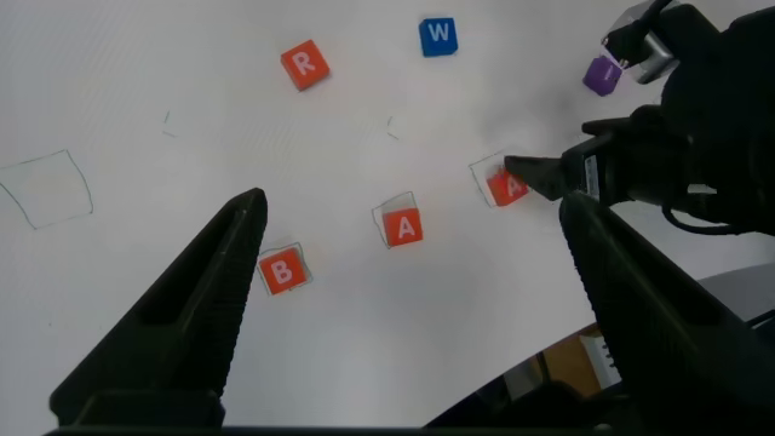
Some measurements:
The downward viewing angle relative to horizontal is 73 deg.
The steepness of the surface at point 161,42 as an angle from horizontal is 0 deg.
